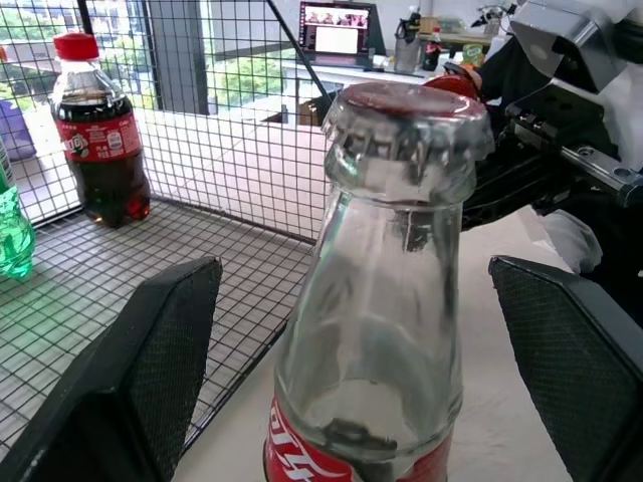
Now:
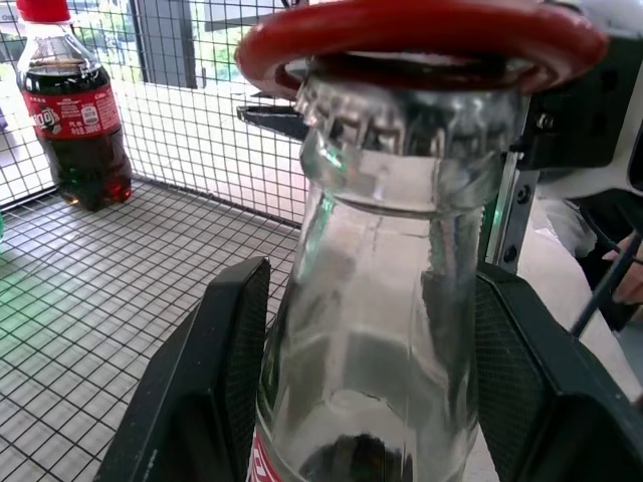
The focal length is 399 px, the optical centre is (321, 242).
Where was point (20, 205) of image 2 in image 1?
[49, 223]
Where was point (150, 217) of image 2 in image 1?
[167, 233]
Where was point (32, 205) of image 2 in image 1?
[60, 223]
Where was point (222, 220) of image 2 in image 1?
[233, 235]
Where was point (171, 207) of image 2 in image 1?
[186, 223]
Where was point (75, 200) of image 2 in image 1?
[99, 218]
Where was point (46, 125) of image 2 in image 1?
[76, 149]
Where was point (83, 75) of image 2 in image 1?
[110, 105]
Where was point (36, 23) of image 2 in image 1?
[70, 61]
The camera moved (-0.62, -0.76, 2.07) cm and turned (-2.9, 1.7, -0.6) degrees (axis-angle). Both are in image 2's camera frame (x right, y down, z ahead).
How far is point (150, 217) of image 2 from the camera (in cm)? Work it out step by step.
In image 1: (167, 233)
Lens distortion: small
Without the rotation = (167, 233) rotated by (2.9, -1.7, 0.6) degrees = (153, 211)
Disparity in y = 211 - 217 = -6 px, too small to triangulate
Depth by eye ≈ 34.7 cm
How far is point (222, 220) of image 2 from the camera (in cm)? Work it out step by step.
In image 1: (233, 235)
Lens distortion: small
Without the rotation = (233, 235) rotated by (2.9, -1.7, 0.6) degrees = (220, 214)
Disparity in y = 214 - 220 = -6 px, too small to triangulate
Depth by eye ≈ 35.1 cm
